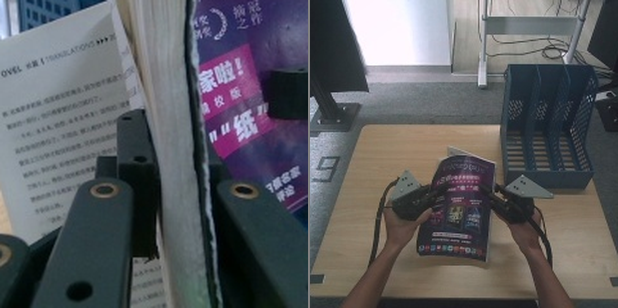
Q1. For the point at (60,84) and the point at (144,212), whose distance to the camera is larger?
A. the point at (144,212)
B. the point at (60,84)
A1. B.

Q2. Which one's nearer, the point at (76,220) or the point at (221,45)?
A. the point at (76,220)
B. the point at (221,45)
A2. A.

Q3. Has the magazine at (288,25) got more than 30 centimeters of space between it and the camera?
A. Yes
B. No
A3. B.

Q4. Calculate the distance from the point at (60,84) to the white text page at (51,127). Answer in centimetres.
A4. 2.1 centimeters.

